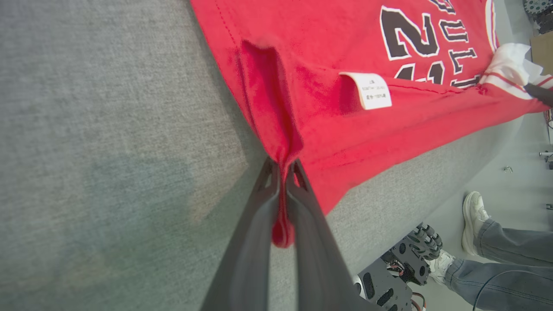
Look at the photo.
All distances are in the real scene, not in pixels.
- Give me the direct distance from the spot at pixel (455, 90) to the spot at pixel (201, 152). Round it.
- approximately 25 cm
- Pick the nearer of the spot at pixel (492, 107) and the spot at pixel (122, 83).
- the spot at pixel (122, 83)
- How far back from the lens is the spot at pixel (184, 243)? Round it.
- approximately 10 cm
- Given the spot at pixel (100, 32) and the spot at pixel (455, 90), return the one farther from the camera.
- the spot at pixel (455, 90)
